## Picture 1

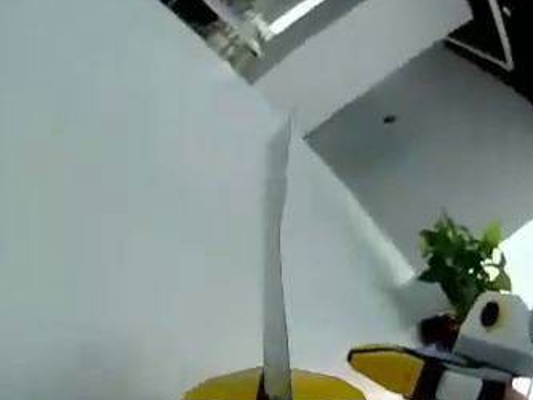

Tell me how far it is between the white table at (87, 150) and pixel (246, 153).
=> 339 millimetres
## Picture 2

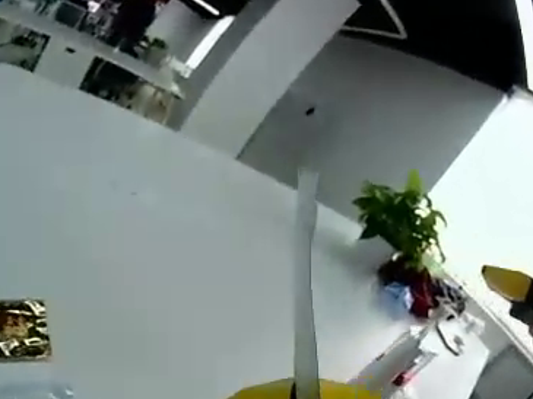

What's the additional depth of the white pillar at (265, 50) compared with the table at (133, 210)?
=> 2126 millimetres
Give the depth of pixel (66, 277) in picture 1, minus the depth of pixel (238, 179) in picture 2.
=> -844 millimetres
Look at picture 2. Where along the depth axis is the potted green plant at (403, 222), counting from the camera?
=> 970 millimetres
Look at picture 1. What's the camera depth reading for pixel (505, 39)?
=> 2189 millimetres
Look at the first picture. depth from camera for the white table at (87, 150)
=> 244 millimetres
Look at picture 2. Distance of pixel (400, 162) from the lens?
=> 2542 millimetres
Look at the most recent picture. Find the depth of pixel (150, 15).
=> 3234 millimetres
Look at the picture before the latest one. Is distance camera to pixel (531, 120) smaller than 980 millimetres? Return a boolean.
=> false
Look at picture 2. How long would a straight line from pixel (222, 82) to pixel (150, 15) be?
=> 1827 millimetres
